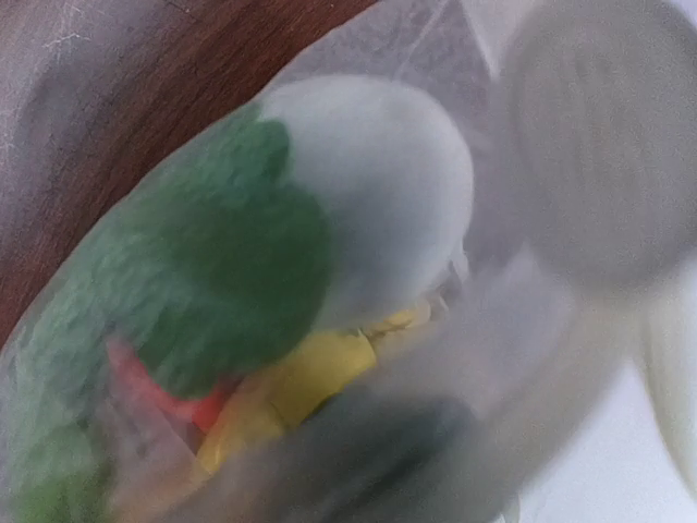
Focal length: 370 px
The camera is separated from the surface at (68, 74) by 11.7 centimeters.
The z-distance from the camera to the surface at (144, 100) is 14.2 centimeters.
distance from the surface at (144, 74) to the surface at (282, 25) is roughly 7.2 centimeters
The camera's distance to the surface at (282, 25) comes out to 15.8 centimeters.
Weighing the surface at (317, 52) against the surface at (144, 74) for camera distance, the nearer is the surface at (144, 74).
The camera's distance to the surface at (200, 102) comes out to 15.6 centimeters.
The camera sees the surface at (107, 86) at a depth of 13.0 centimeters.
